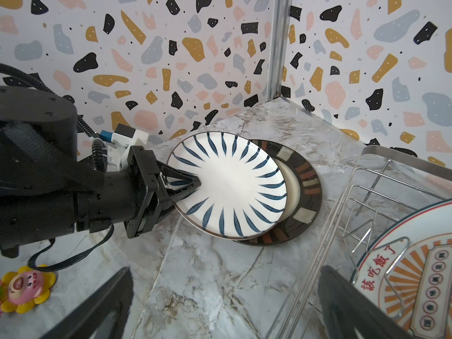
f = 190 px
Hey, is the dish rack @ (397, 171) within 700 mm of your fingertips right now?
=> yes
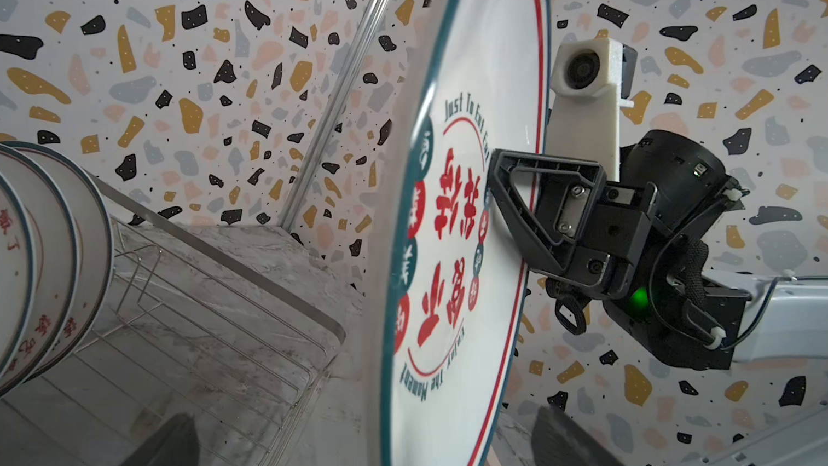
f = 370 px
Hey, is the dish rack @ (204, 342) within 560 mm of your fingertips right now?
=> yes
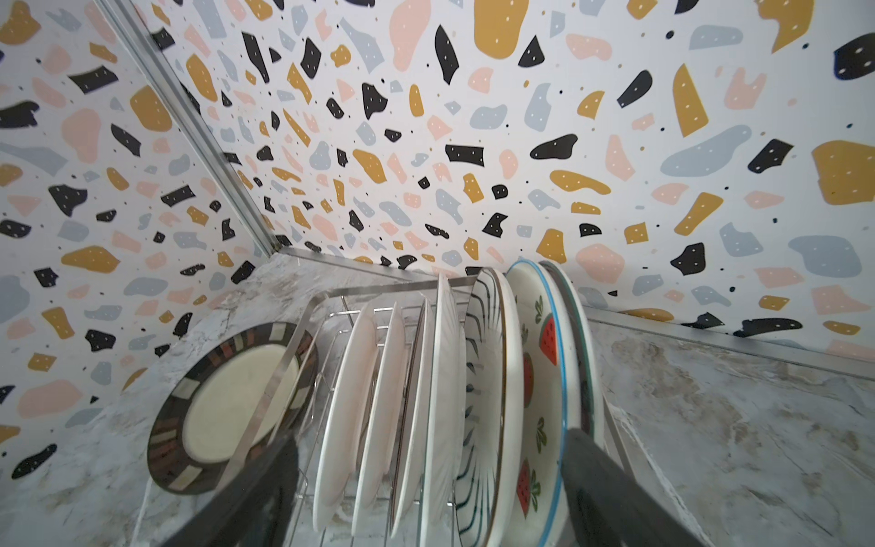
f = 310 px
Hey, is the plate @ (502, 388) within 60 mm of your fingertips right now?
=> no
